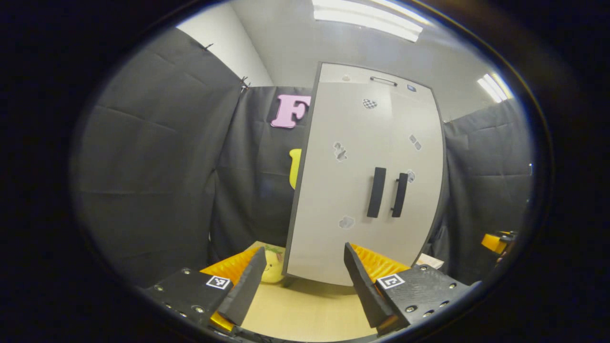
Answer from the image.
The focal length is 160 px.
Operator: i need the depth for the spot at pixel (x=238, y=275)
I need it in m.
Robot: 0.079 m
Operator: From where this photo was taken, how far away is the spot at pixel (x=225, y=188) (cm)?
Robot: 103.3 cm
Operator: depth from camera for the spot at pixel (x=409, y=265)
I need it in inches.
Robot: 13.5 in
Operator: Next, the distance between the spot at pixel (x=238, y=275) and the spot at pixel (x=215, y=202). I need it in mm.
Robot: 1153 mm
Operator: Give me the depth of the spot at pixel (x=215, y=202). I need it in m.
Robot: 1.018 m
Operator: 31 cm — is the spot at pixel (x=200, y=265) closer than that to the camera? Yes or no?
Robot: no
